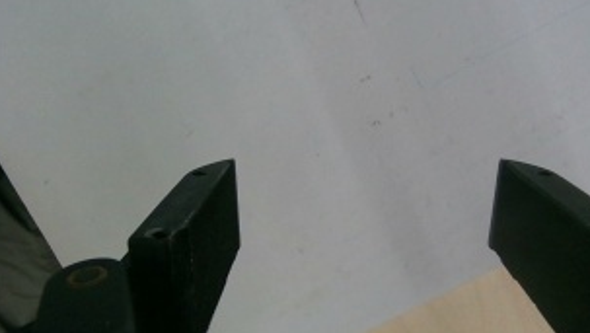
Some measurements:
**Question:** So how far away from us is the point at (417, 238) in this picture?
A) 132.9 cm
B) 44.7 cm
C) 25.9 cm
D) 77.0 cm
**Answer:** C)

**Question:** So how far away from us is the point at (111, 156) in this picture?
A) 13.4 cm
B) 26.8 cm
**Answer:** B)

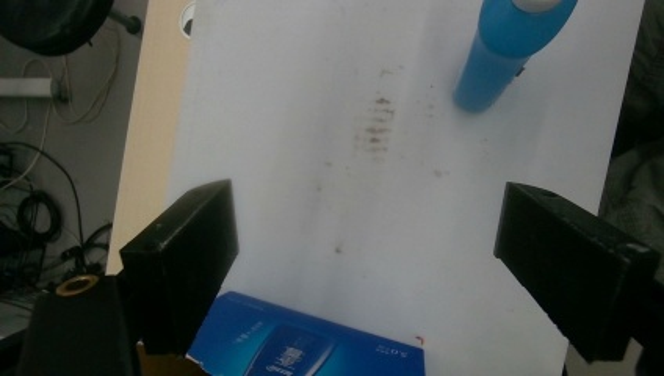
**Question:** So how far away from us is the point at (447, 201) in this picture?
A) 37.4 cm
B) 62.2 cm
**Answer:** A)

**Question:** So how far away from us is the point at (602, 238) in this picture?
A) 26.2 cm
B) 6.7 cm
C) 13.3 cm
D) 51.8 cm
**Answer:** B)

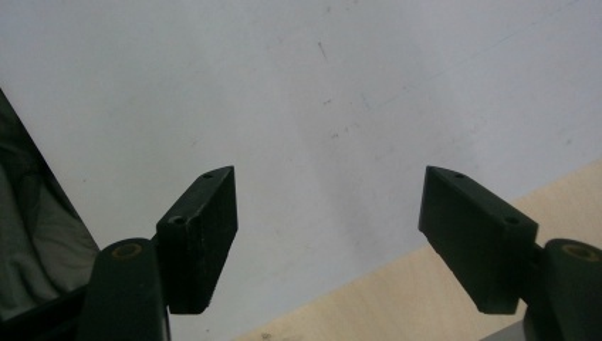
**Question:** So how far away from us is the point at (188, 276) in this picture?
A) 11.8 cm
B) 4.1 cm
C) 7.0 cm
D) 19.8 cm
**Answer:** C)

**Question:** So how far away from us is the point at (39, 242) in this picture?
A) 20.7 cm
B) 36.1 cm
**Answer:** B)

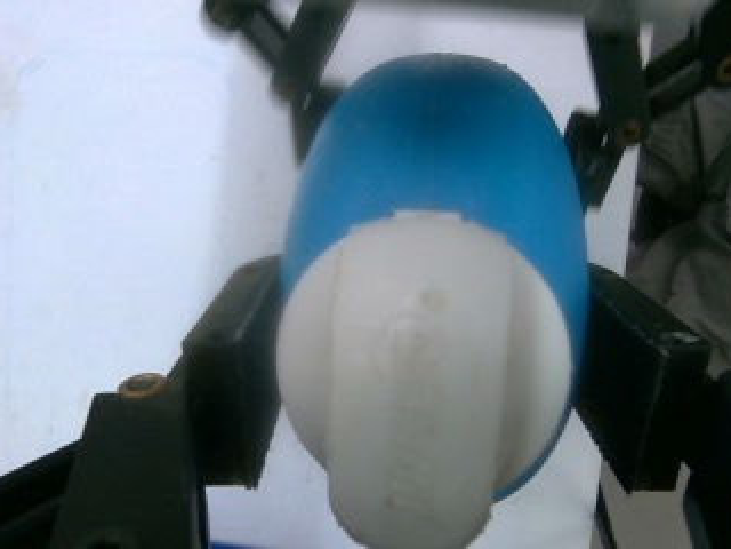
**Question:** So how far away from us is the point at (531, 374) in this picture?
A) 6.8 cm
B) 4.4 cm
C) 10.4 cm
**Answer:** A)

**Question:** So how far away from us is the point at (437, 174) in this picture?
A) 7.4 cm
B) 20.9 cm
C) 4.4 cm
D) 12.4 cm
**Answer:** A)

